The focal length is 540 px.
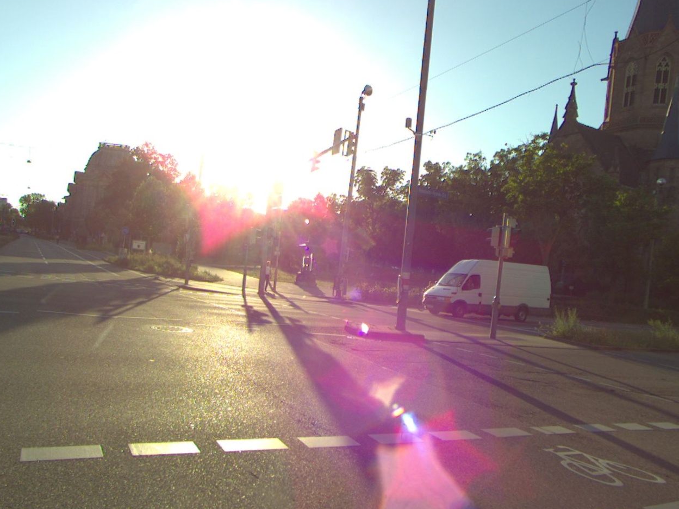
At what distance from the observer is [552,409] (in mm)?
7153

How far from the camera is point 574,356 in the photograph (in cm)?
1389

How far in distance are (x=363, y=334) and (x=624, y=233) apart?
39.6 meters

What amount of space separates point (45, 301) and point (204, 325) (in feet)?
13.5

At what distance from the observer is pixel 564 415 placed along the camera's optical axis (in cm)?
688

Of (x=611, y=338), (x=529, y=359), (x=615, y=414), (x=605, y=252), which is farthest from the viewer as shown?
(x=605, y=252)

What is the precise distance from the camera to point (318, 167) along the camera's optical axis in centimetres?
2234

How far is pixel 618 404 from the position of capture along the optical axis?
316 inches

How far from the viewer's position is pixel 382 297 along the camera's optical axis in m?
33.1

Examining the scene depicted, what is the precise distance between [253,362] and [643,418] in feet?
17.9

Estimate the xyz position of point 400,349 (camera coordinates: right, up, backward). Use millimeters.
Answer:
(1254, -1890, -11083)

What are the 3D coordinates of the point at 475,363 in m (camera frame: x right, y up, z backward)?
(2.65, -2.05, -10.51)

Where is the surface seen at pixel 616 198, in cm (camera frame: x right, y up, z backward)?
(2235, 436, -4445)

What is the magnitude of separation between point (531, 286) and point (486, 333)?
10.9 m

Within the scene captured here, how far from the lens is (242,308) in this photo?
16.2 m

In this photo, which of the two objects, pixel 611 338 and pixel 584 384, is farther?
pixel 611 338

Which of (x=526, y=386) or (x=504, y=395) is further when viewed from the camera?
(x=526, y=386)

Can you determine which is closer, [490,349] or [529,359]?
[529,359]

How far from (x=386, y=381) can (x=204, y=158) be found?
53410 mm

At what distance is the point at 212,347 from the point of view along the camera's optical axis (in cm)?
854

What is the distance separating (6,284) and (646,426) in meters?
15.5

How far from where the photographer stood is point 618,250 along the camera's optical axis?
42.2 meters

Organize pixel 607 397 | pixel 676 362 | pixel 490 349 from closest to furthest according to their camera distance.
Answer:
pixel 607 397 < pixel 490 349 < pixel 676 362
